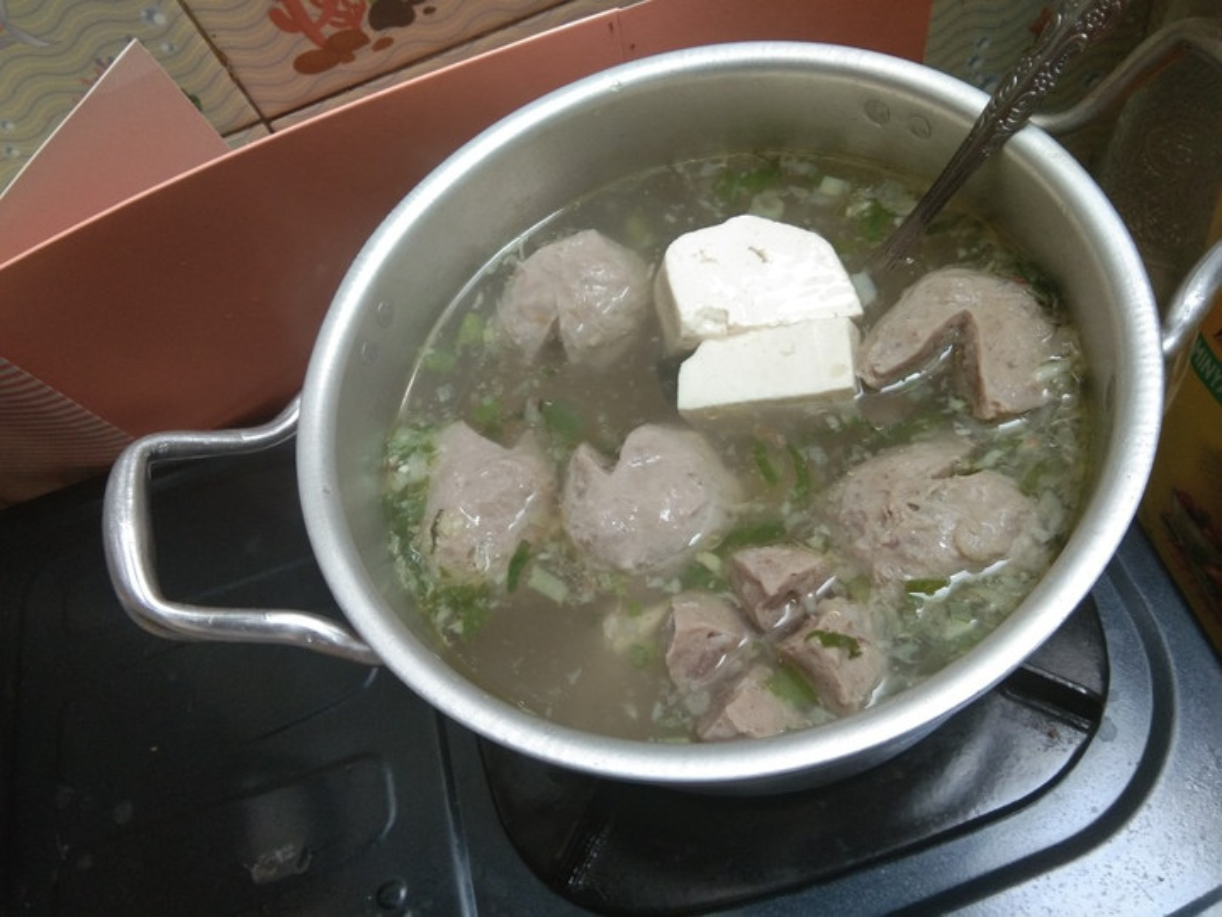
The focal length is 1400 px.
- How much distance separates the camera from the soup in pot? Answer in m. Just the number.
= 0.432
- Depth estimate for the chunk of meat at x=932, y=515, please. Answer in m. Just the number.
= 0.393
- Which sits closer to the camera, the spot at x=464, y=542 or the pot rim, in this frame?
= pot rim
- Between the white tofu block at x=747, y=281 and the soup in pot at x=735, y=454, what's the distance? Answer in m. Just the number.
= 0.056
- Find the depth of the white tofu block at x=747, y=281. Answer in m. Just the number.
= 0.440
